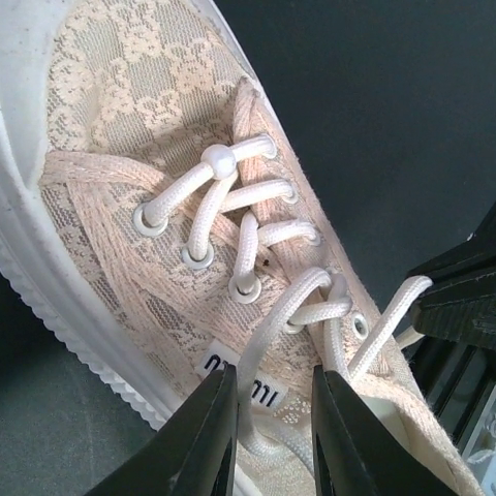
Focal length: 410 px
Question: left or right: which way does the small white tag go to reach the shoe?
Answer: Left

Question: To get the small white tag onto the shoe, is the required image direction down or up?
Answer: Up

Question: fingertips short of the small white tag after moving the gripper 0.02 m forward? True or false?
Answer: False

